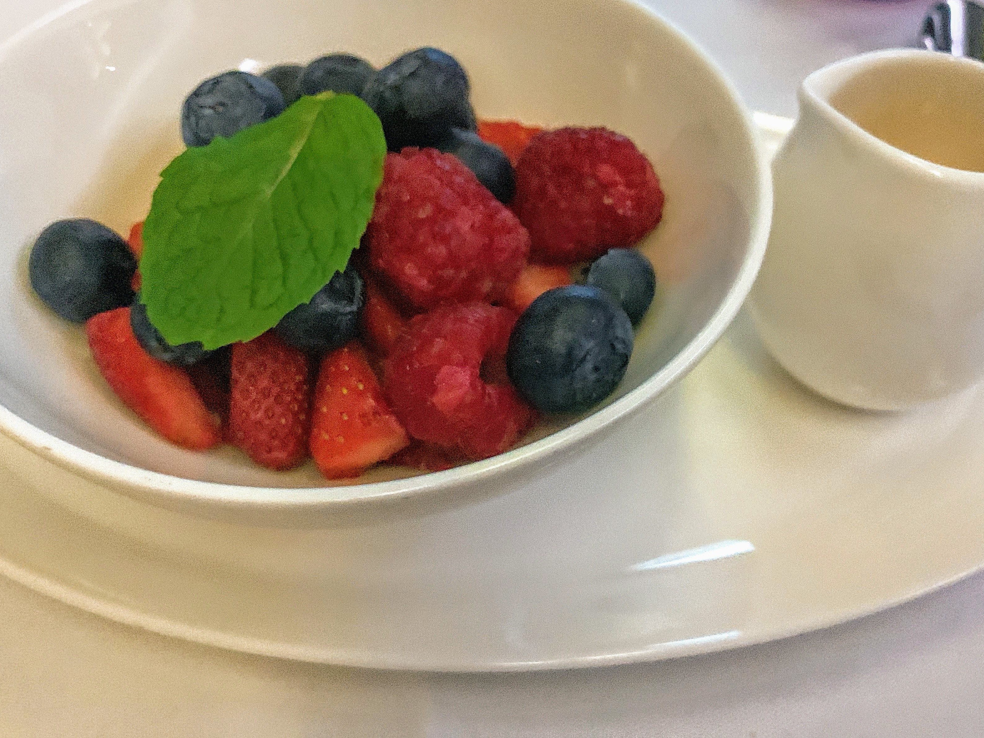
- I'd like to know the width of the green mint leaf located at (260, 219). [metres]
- I'd put it at 0.027 m.
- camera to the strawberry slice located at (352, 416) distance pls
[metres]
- About 0.167 m from the camera.
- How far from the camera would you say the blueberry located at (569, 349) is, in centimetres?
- That's 16.2 cm.
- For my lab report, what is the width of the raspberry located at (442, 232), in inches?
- Roughly 0.8 in.
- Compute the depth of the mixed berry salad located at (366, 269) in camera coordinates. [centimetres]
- Somewhere near 18.4 cm.
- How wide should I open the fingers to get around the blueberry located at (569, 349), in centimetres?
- I'd put it at 1.6 cm.
